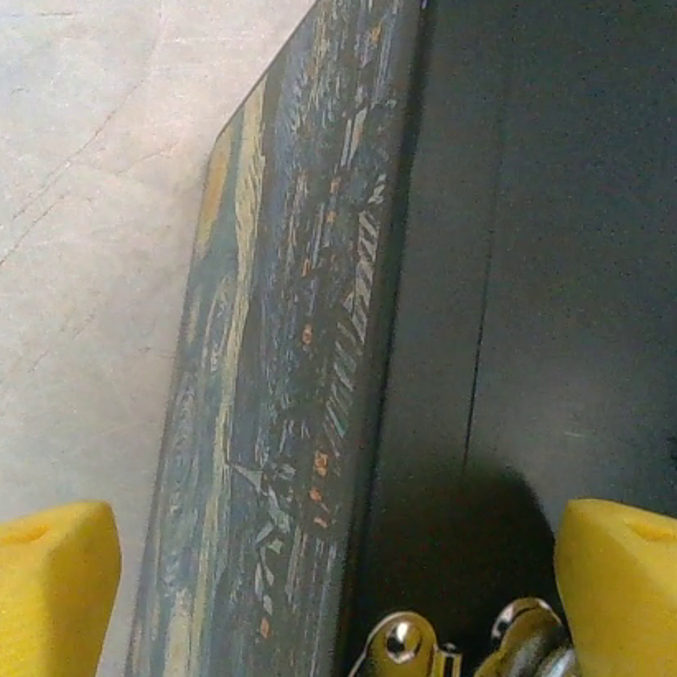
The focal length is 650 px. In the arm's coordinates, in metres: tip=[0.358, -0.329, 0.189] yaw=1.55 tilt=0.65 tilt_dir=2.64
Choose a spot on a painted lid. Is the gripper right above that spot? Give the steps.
Painted lid: pixel (294, 307)
Going straight down, the gripper lands at: (337, 535)
Gap right in the image ≈ 0.001 m
Gap up in the image ≈ 0.035 m
Image right, in the arm's axes = (cos(yaw), sin(yaw)) = (cos(1.55), sin(1.55)) = (0.021, 1.000)
Image up, in the arm's axes = (-sin(yaw), cos(yaw)) = (-1.000, 0.021)
Move = gap right * image right + gap up * image up = 0.001 * (0.021, 1.000) + 0.035 * (-1.000, 0.021) = (-0.035, 0.002) m
New position = tip + move = (0.358, -0.329) + (-0.035, 0.002) = (0.323, -0.327) m
Length of the move = sqrt((-0.035)^2 + 0.002^2) = 0.035 m
Lined up (within 0.02 m)? 0.035 >= 0.02, so no
